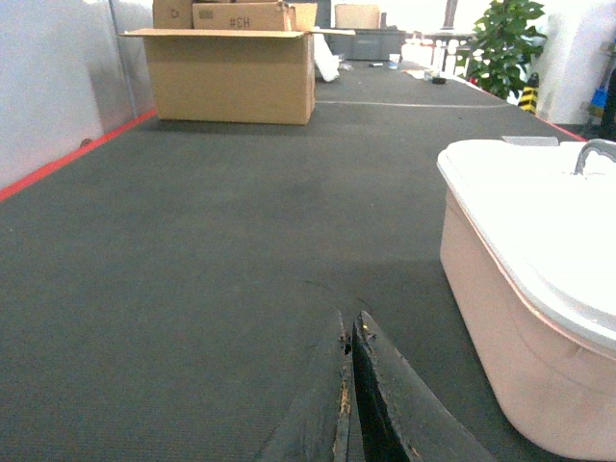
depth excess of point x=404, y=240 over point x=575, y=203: 26.4 centimeters
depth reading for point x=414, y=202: 70.2 centimeters
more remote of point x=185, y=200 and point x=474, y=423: point x=185, y=200
